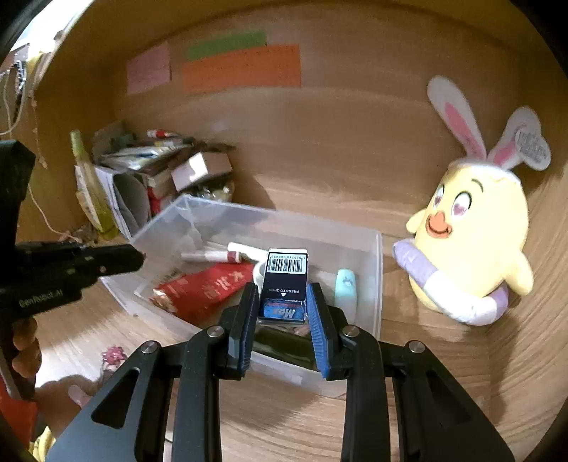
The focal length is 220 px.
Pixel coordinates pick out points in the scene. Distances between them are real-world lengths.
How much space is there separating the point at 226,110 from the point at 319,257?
10.32 inches

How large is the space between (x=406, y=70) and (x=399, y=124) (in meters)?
0.076

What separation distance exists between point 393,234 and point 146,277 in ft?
1.180

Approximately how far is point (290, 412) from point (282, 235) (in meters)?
0.193

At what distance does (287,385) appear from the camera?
0.164 m

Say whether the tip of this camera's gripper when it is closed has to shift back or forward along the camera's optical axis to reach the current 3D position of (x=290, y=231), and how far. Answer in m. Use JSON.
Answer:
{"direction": "forward", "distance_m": 0.125}

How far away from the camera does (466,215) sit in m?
0.146

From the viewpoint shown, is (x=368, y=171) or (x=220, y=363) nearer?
(x=220, y=363)

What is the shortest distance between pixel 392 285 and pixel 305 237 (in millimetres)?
130

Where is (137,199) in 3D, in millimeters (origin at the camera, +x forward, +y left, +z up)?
(295, 229, 60)

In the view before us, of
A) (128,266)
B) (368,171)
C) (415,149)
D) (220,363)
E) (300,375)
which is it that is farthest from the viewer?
(368,171)

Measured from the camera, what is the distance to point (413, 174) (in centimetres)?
25.6

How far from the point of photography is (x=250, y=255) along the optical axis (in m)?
0.278

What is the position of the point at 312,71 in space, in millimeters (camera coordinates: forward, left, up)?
(225, -43, 213)

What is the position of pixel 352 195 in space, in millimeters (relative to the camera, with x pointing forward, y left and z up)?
(312, -109, 60)

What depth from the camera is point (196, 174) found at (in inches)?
11.72

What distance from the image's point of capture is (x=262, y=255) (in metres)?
0.274

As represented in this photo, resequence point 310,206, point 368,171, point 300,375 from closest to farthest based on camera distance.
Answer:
point 300,375 → point 368,171 → point 310,206

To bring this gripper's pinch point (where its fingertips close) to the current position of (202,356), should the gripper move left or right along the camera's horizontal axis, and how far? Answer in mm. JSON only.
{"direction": "left", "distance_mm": 26}

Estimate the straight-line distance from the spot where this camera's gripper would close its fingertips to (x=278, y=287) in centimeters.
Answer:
0.7

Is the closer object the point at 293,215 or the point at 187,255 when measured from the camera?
the point at 293,215

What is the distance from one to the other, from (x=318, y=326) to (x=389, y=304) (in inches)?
7.51

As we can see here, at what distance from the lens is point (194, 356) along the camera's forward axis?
0.060 meters

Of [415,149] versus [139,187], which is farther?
[139,187]

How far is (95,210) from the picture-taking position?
0.289 meters

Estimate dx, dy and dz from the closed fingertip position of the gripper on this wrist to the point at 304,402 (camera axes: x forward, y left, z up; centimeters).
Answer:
(2.2, -2.0, -10.9)

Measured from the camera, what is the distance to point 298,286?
0.128m
